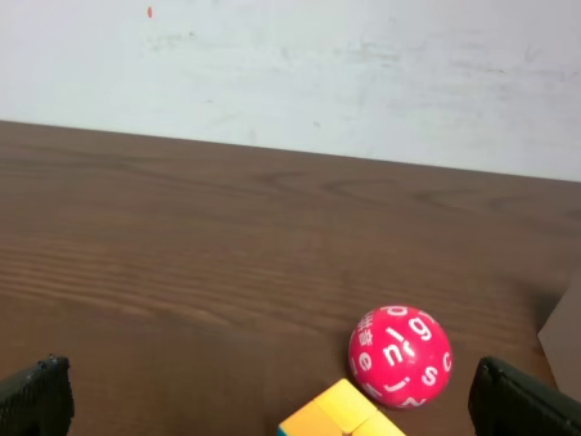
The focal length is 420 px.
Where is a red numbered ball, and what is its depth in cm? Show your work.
Pixel: (400, 346)
Edge pixels: (350, 356), (451, 356)
Size in pixels = 451 - 350 = 101 px
Physical size ~ 6.0 cm
Depth = focal length * physical size / size in pixels = 420 * 6.0 / 101 = 25.0 cm
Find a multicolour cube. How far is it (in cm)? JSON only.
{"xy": [337, 431], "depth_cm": 20.7}
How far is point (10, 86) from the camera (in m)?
0.597
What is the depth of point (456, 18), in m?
0.503
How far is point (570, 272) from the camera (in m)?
0.419
